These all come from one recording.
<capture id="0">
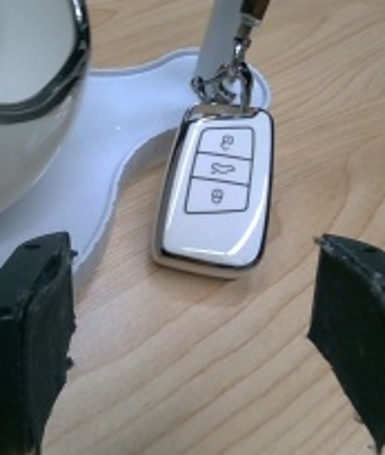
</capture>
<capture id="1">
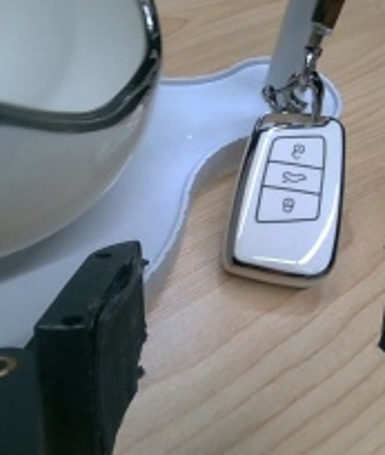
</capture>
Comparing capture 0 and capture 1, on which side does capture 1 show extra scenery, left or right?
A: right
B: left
B: left
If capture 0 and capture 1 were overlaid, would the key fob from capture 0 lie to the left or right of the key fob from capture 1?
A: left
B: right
A: left
